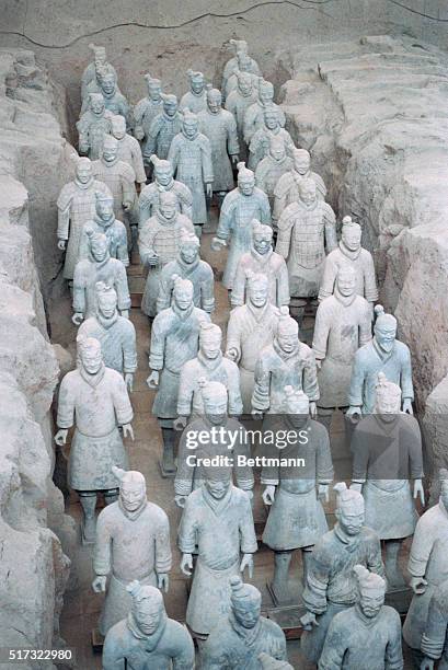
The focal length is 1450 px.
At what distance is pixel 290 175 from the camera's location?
10961 mm

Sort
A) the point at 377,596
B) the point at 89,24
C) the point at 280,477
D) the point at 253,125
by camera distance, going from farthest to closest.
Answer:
the point at 89,24, the point at 253,125, the point at 280,477, the point at 377,596

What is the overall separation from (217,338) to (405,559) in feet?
5.71

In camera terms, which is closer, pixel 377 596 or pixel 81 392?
pixel 377 596

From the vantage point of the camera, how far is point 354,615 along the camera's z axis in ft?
22.4

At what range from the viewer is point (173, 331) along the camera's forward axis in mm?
8906

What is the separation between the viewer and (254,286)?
8930mm

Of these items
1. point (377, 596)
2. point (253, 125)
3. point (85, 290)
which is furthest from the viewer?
point (253, 125)

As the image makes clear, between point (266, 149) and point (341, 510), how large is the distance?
537 centimetres

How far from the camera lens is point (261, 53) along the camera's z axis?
594 inches

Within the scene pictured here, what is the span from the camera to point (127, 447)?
9.45 m

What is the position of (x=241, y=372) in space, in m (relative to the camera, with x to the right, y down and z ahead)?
(0.11, 0.24, 9.12)

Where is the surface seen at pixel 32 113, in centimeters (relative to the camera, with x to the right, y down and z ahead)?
(-162, -187, 1221)

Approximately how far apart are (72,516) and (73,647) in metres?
1.21

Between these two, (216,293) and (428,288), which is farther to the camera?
(216,293)

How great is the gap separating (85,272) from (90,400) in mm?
1629

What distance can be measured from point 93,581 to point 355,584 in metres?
1.43

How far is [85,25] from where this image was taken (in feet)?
49.1

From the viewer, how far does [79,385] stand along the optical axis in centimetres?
825

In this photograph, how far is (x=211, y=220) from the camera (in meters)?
12.6

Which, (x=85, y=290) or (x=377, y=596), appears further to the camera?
(x=85, y=290)

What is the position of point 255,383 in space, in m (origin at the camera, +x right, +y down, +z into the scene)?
(0.19, 0.29, 8.66)

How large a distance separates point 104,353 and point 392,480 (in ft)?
6.60
